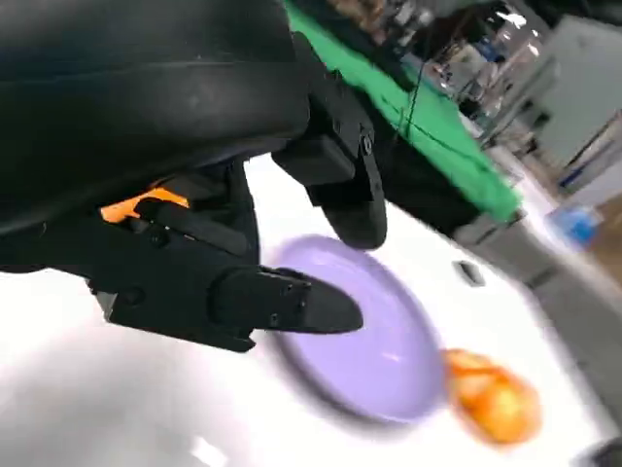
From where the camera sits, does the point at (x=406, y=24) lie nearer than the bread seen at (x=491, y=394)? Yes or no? No.
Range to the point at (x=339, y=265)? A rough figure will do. 41 cm.
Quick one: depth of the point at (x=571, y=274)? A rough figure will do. 95 cm.
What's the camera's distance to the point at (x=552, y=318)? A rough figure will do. 136 cm.
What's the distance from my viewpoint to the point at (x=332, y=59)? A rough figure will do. 74 cm.
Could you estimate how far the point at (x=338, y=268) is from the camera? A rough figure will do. 41 cm.
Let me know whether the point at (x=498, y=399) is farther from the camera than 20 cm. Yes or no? Yes.
